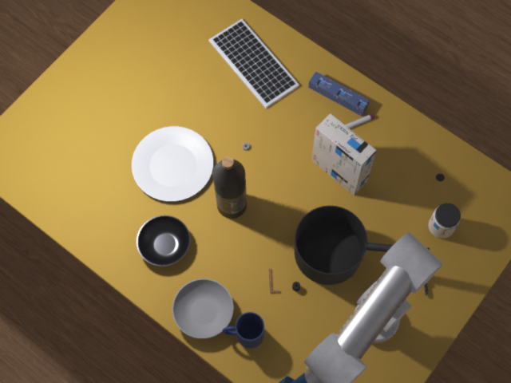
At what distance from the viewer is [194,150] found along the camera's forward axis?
2.552m

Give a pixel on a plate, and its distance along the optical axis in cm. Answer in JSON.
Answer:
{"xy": [172, 163], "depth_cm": 254.0}

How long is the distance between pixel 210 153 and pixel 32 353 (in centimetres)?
120.1

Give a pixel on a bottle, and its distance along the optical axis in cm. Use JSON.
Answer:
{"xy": [230, 187], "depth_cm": 226.0}

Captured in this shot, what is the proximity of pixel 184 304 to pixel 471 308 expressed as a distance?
0.802 m

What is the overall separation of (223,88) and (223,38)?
0.558 feet

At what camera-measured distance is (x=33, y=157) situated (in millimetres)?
2556

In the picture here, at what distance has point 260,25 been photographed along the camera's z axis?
2721 mm

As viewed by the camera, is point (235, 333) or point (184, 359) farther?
point (184, 359)

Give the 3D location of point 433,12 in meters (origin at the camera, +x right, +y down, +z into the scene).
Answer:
(0.779, -0.786, 3.732)

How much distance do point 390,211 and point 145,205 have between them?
2.345 ft

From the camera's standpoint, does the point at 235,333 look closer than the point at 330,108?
Yes

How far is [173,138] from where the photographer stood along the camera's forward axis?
2.565 meters

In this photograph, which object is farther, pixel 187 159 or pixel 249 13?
pixel 249 13

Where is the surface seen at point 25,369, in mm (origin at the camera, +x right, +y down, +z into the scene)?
(-855, 662, 3168)

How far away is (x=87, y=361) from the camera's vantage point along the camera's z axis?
3176 millimetres

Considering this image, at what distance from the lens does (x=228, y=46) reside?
2.674 m

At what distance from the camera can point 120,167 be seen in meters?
2.541

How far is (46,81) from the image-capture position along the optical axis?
265.2cm
